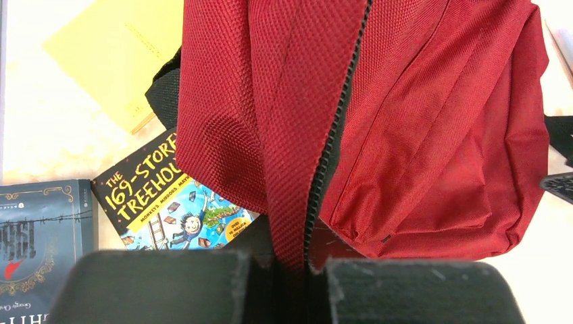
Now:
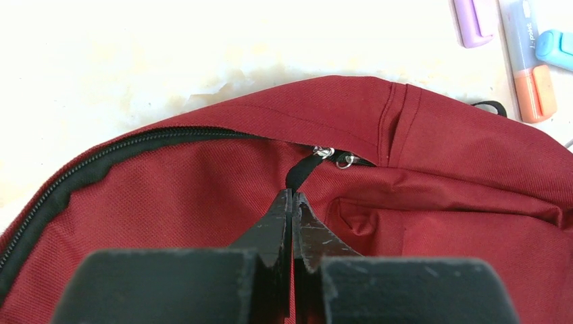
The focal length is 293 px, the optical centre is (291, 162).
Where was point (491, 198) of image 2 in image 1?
out of view
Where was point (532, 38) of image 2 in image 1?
out of view
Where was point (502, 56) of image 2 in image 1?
[560, 60]
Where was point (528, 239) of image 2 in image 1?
out of view
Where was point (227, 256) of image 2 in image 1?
on the gripper
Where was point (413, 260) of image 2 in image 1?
on the gripper
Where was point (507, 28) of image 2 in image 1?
[559, 43]
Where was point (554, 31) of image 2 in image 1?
out of view
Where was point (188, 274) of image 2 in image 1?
on the gripper
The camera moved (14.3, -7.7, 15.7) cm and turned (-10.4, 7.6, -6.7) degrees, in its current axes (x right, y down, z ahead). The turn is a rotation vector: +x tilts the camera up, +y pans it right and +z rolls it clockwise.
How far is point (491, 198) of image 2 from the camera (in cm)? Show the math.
Match in image 1: out of view, so can't triangulate
Estimated depth ≈ 20.8 cm
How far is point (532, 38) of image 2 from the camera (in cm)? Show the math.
Match in image 1: out of view, so can't triangulate
Estimated depth ≈ 23.1 cm
